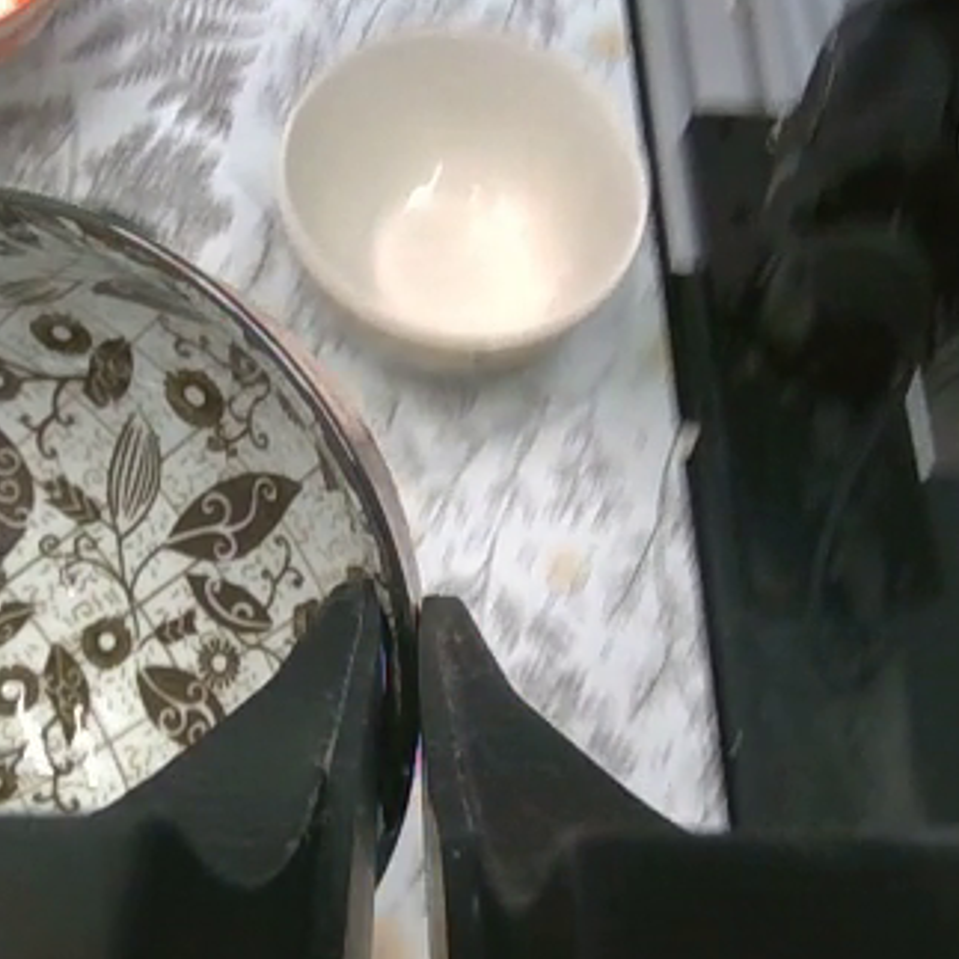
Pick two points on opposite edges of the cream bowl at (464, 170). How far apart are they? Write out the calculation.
True size ≈ 11.6 cm
Edges: (335, 62), (587, 314)
Apparent size = sqrt((587 - 335)^2 + (314 - 62)^2) = 356 px
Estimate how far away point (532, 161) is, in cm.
41.1
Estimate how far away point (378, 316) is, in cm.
35.5
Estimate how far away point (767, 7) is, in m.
0.48
